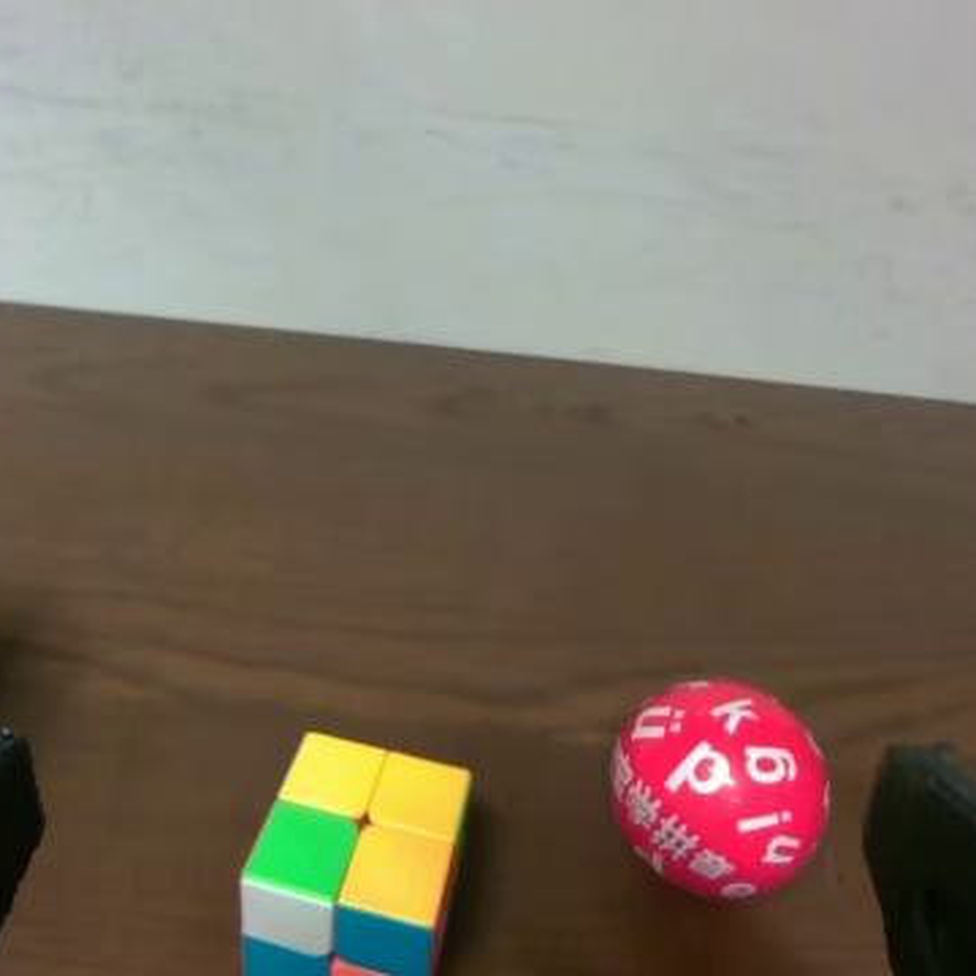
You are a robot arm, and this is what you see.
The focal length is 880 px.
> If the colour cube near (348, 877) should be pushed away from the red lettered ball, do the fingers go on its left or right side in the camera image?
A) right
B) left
A
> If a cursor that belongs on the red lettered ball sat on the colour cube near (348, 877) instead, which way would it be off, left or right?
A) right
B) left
B
